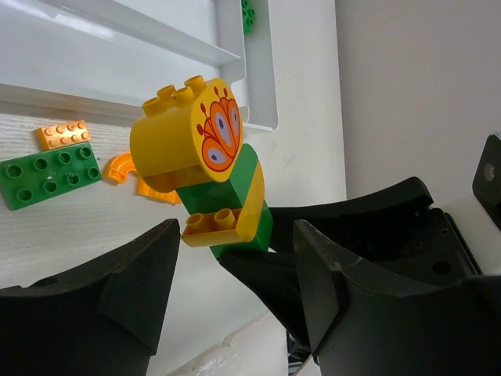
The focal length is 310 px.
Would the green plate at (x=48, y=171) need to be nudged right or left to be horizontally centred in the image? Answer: Right
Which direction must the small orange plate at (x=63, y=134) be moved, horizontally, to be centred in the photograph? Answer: Right
